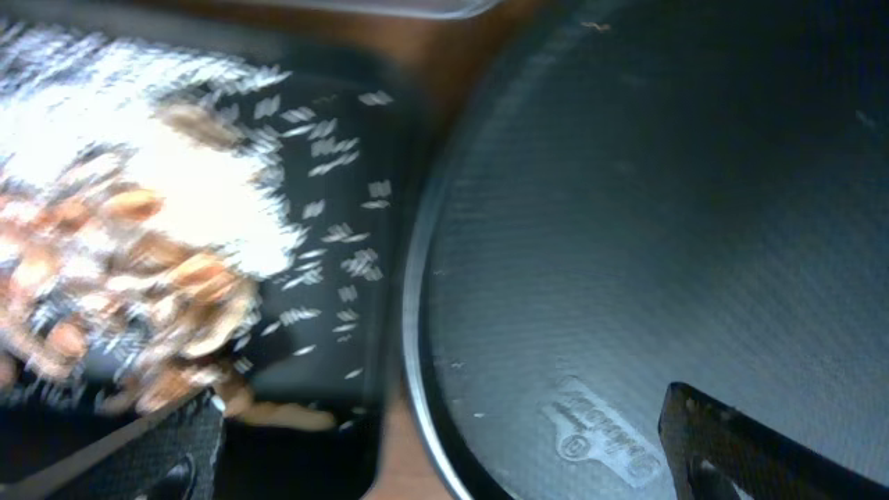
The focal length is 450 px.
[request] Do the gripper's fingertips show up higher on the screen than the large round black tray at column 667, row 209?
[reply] No.
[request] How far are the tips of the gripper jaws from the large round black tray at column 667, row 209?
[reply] I'd put it at 6.3 inches.
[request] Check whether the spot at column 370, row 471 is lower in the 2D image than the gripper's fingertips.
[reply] Yes.
